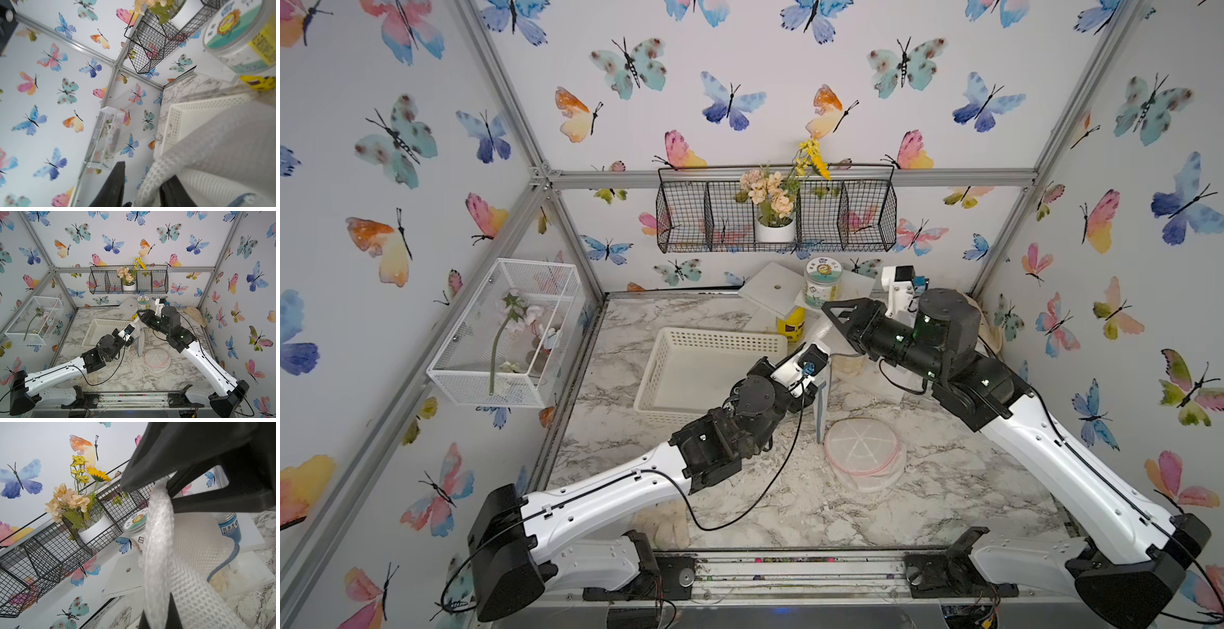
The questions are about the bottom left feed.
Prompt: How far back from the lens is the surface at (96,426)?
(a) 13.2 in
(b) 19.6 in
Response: (b) 19.6 in

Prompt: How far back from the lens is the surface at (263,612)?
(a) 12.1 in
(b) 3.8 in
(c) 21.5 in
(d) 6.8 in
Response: (a) 12.1 in

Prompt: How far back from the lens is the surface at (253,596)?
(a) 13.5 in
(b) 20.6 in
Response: (a) 13.5 in

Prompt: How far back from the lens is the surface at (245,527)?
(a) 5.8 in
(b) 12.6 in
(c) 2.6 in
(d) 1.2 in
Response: (b) 12.6 in

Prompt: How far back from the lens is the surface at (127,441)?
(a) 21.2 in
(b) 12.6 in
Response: (a) 21.2 in

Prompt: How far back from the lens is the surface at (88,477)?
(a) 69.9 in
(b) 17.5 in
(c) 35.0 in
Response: (b) 17.5 in

